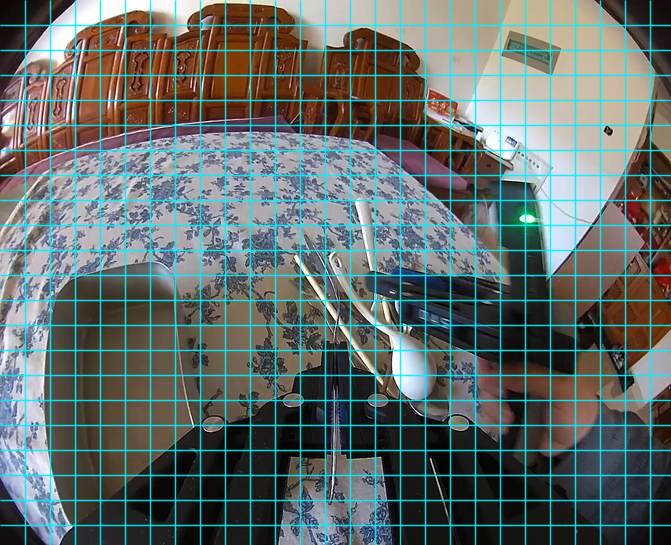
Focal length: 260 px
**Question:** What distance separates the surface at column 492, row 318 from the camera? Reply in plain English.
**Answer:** From the viewpoint of this photo, the surface at column 492, row 318 is 129 millimetres away.

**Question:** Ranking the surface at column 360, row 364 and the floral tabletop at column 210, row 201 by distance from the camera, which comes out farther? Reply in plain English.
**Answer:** Of the surface at column 360, row 364 and the floral tabletop at column 210, row 201, the one with the larger depth is the floral tabletop at column 210, row 201.

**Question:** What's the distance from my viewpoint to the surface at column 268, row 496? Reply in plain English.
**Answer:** The surface at column 268, row 496 is at a depth of 41 millimetres.

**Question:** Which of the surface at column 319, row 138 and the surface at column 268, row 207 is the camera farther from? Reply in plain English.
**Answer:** Depth comparison of the surface at column 319, row 138 and the surface at column 268, row 207: the farther is the surface at column 319, row 138.

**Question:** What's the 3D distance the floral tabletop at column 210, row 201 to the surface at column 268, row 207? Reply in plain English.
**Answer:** The floral tabletop at column 210, row 201 and the surface at column 268, row 207 sit about 86 millimetres from each other.

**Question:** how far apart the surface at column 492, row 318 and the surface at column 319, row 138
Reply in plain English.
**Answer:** Straight-line distance, the surface at column 492, row 318 to the surface at column 319, row 138: 670 millimetres.

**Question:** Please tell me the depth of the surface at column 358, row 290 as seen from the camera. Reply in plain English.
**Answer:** The surface at column 358, row 290 sits 286 millimetres from the camera.

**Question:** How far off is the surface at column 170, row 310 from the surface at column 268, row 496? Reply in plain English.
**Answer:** The segment joining the surface at column 268, row 496 and the surface at column 170, row 310 has a length of 211 millimetres.

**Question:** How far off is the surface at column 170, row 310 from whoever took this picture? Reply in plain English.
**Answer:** The distance from the camera to the surface at column 170, row 310 is 201 millimetres.

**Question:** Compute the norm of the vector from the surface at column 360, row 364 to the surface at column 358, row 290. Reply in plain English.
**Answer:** The vector from the surface at column 360, row 364 to the surface at column 358, row 290 has a length of 89 millimetres.

